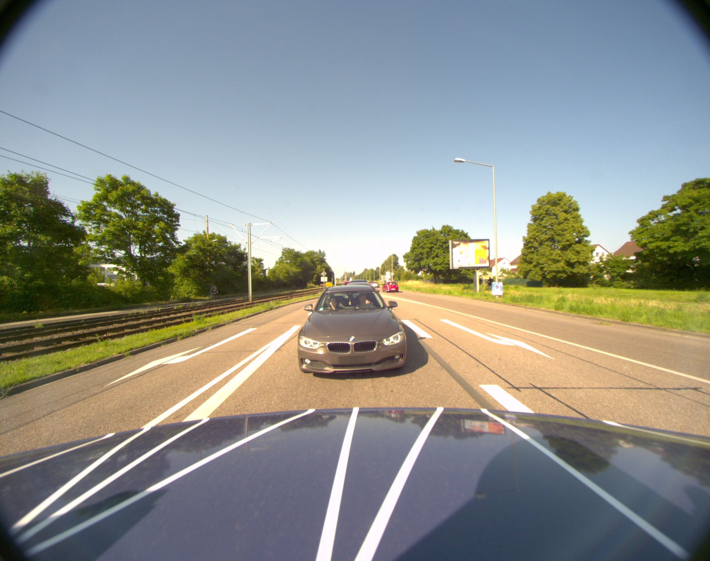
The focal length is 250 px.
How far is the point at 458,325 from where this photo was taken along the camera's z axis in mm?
9023

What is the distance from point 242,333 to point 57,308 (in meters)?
18.8

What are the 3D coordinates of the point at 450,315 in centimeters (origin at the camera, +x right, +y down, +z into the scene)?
(431, 149, 1146)

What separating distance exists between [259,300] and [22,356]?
19.3 meters

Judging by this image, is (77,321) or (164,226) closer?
(77,321)

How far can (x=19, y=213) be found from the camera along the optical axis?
14.6 metres

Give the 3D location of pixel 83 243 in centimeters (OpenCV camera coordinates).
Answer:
(-1951, -287, 1783)

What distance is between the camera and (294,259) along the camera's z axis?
71.7 m

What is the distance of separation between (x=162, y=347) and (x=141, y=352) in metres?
0.57

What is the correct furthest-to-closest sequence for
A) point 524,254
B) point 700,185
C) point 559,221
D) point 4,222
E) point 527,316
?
point 524,254 → point 559,221 → point 700,185 → point 4,222 → point 527,316

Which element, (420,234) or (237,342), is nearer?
(237,342)

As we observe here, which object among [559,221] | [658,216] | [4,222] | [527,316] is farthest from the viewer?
[559,221]

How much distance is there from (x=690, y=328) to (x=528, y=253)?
3787 cm

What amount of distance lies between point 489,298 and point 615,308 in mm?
7346

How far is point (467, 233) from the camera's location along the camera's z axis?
2332 inches

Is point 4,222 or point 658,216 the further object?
point 658,216

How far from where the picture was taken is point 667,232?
78.7 feet

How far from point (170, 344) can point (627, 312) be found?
16.6 m

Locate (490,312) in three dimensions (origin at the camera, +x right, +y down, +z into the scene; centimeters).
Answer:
(686, 147, 1278)

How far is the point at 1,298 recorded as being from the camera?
14.7 m

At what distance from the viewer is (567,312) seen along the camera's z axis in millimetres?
10973

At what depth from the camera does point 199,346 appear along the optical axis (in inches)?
285

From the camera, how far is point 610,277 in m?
36.9
